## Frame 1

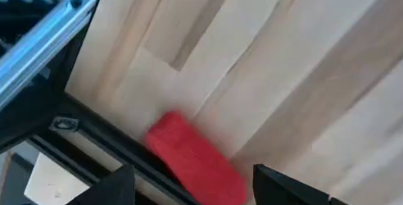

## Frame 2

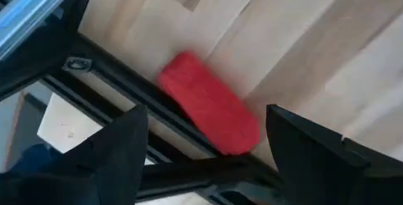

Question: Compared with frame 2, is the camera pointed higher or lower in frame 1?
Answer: higher

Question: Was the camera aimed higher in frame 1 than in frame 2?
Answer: yes

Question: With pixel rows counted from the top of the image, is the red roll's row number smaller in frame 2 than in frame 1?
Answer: yes

